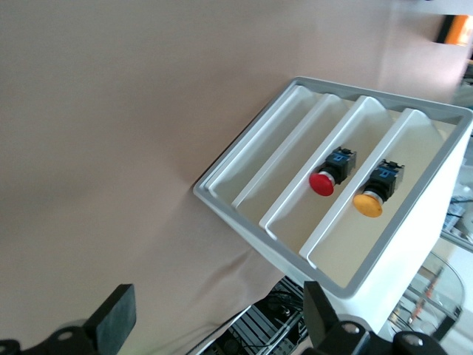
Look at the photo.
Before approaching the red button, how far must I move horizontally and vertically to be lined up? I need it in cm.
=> Right: 12.2 centimetres and up: 3.7 centimetres
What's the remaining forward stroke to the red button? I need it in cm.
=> 23.2 centimetres
